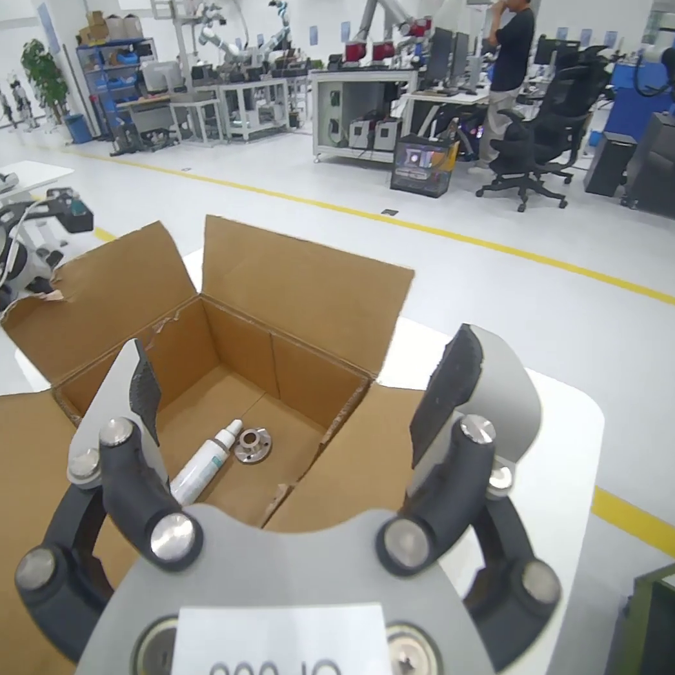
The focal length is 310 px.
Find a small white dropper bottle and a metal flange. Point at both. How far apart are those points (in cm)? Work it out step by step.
Small white dropper bottle: at (199, 465), depth ≈ 40.4 cm
Metal flange: at (251, 444), depth ≈ 43.3 cm
Offset across the image ≈ 6.6 cm
Depth offset = 43.3 − 40.4 = 2.9 cm
Straight-line distance = √(offset across the image² + depth offset²) = √(6.6² + 2.9²) = 7.2 cm
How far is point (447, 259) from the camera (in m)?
1.858
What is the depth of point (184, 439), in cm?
47.2
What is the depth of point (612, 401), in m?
1.092
